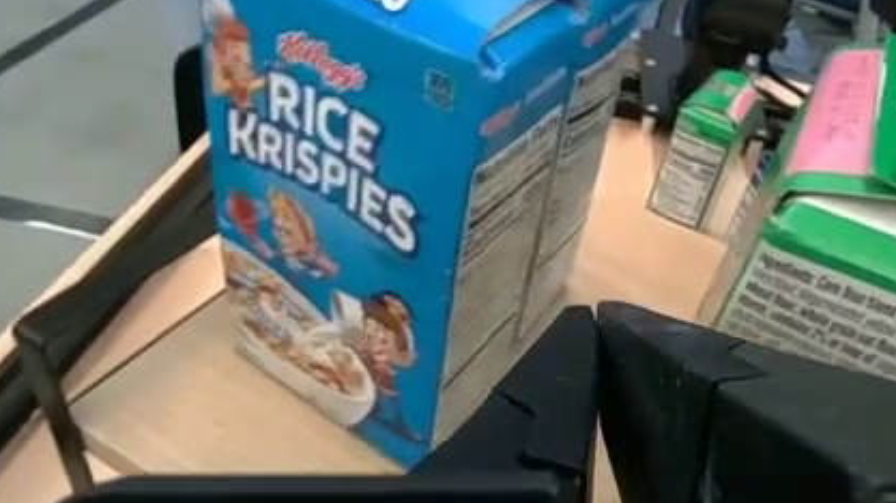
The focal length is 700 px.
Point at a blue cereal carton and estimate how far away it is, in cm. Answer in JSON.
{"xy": [385, 46], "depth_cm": 12.1}
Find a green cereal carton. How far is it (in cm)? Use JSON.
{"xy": [877, 276], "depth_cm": 9.3}
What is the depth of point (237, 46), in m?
0.143
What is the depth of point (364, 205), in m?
0.142
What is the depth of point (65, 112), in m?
1.887
